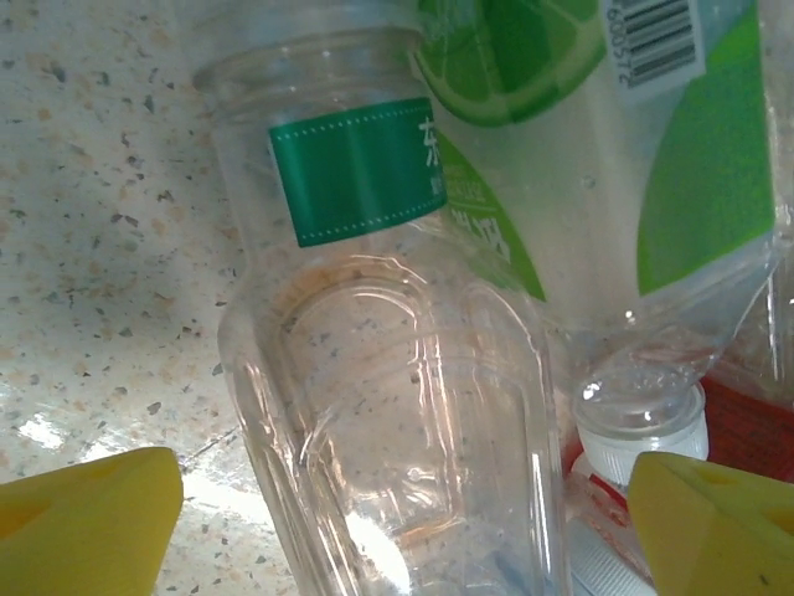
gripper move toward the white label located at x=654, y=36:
3.8 cm to the right, 7.5 cm up and 1.7 cm forward.
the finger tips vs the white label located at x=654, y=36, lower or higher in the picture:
Lower.
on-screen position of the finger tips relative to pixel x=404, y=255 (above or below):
Below.
